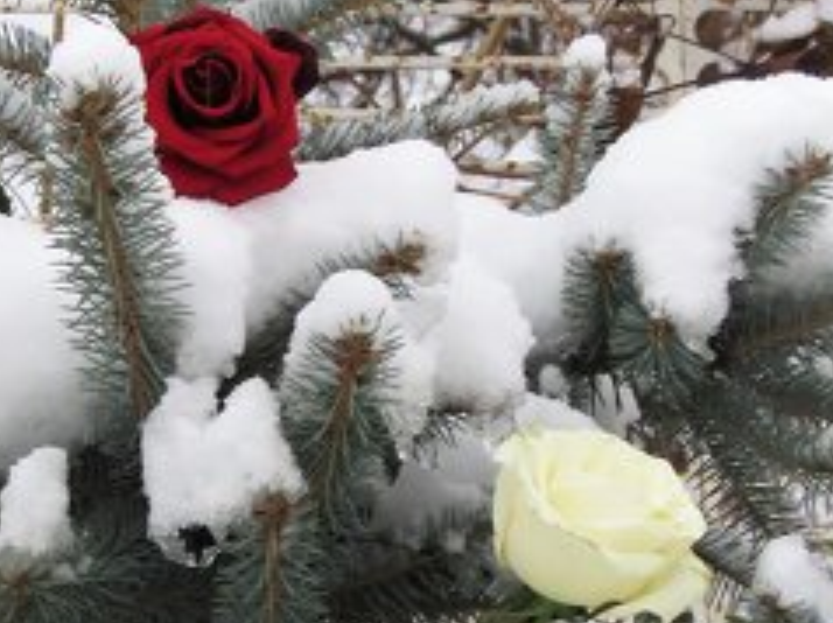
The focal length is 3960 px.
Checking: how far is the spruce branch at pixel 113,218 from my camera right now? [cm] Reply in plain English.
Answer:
I'd say 111.8 centimeters.
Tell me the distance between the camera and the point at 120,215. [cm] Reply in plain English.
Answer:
Somewhere near 112.0 centimeters.
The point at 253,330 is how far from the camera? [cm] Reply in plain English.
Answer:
The camera is 118.5 centimeters from the point at 253,330.
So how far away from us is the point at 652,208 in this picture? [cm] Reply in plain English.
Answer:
119.8 centimeters from the camera.
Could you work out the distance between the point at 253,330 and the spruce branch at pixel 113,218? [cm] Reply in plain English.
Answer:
Approximately 8.5 centimeters.
